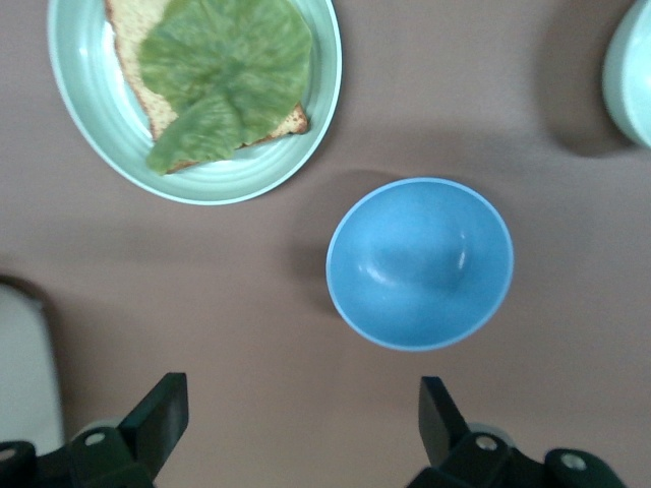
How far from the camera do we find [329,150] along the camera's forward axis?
0.314 m

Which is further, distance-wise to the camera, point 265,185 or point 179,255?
point 179,255

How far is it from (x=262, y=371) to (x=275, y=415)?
53mm

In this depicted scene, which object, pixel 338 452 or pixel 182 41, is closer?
pixel 182 41

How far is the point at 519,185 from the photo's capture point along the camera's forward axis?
0.321m

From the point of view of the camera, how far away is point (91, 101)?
0.285 metres

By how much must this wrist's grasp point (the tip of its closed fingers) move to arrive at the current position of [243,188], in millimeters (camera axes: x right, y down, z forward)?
(-56, -109, 142)

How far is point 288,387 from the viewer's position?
386 millimetres

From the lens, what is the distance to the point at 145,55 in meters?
0.262

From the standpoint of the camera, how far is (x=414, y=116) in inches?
11.99

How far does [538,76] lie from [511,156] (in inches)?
2.36

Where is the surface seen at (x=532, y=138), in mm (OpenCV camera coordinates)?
(161, -86, 309)

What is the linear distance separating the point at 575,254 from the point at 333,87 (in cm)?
25.0

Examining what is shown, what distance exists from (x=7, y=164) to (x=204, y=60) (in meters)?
0.194

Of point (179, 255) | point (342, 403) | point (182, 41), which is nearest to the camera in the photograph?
point (182, 41)

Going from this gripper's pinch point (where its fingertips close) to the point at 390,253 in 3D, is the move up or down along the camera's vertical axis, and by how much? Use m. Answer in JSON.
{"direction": "up", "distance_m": 0.058}

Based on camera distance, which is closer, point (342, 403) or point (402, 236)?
point (402, 236)

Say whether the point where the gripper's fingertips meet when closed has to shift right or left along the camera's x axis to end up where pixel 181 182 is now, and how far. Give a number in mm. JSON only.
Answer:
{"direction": "left", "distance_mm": 105}

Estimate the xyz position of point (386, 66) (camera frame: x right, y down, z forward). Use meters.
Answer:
(0.043, -0.136, 0.293)

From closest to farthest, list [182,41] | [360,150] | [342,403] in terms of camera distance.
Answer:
[182,41] < [360,150] < [342,403]

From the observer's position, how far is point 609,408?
1.279 feet

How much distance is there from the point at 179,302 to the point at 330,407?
17.9cm

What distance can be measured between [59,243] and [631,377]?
54.4 centimetres

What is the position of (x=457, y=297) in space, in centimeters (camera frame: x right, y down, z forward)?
(10.5, 4.0, 32.2)

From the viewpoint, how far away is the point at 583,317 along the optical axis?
1.176ft

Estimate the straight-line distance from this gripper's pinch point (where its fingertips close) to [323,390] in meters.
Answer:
0.236

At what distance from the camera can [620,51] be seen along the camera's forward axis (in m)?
0.248
